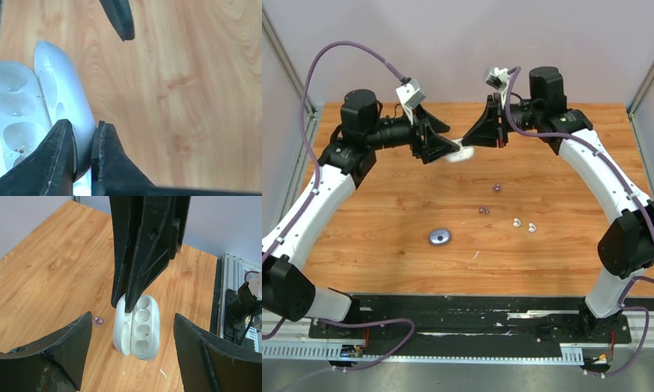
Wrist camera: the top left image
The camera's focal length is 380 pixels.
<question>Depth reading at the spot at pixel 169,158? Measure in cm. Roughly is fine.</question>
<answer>47</answer>
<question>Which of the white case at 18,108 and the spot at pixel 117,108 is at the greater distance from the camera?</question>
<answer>spot at pixel 117,108</answer>
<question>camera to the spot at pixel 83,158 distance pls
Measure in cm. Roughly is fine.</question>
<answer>10</answer>
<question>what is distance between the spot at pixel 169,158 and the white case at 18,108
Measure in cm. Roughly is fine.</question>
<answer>34</answer>
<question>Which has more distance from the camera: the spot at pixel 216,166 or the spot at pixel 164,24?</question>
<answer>spot at pixel 164,24</answer>
